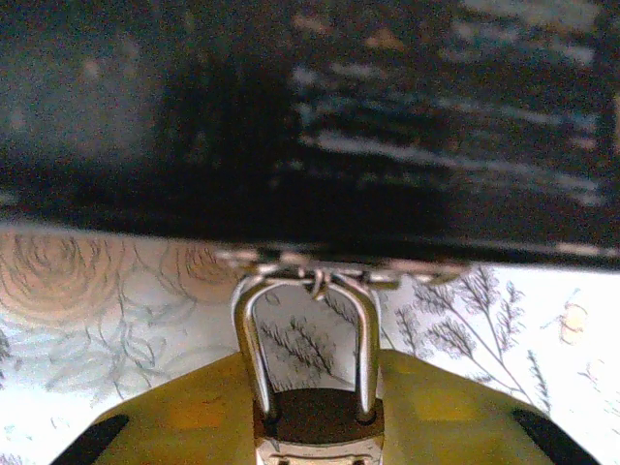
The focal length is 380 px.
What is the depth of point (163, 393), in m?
0.072
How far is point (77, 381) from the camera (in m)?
0.102
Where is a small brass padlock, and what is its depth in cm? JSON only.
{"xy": [322, 426], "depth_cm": 8.1}
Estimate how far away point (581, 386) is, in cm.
12.8
